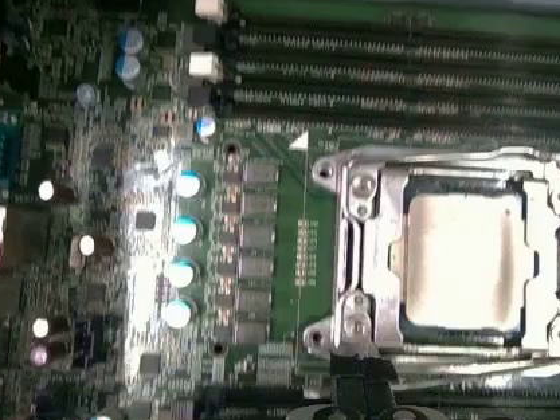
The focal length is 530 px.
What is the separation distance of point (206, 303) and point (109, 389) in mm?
41

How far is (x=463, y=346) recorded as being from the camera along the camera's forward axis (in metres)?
0.17

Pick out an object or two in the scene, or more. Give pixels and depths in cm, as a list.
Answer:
- metal-framed socket [351, 252]: 17.9 cm
- cpu [465, 258]: 17.4 cm

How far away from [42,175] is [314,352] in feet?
0.36

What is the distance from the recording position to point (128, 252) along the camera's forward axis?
18.4cm

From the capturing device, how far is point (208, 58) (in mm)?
168

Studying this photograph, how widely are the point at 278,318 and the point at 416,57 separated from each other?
104 mm

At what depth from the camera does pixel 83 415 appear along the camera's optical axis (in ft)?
0.60

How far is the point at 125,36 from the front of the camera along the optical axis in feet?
0.59

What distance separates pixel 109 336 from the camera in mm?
183

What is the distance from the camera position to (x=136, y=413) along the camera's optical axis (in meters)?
0.18

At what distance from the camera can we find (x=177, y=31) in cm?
18.9

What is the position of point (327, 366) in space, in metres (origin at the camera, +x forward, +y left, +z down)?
(0.181, -0.016, 0.053)

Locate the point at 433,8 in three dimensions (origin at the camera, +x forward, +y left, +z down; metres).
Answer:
(0.186, -0.056, -0.074)
